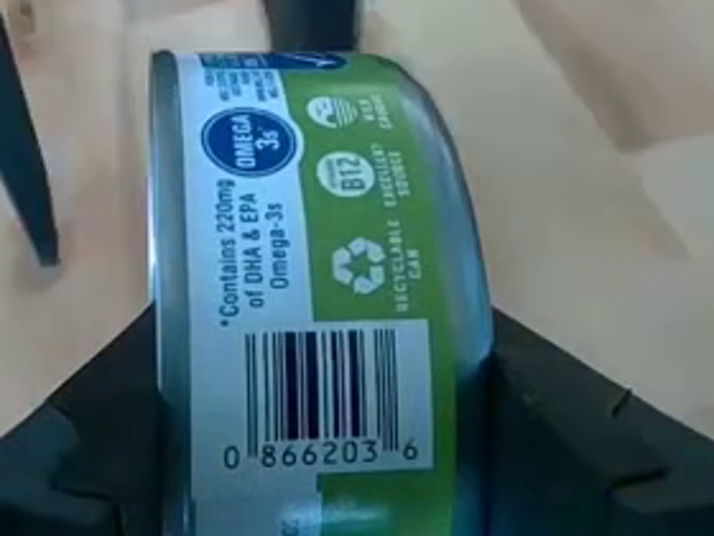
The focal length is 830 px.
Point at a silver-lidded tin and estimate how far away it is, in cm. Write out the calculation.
Location: (317, 264)
Edge pixels: (159, 349), (488, 349)
Apparent size = 488 - 159 = 329 px
Actual size ~ 3.4 cm
Depth = focal length * actual size / apparent size = 830 * 3.4 / 329 = 8.6 cm
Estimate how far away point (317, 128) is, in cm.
9.7
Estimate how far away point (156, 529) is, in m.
0.08
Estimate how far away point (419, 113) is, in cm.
10.1
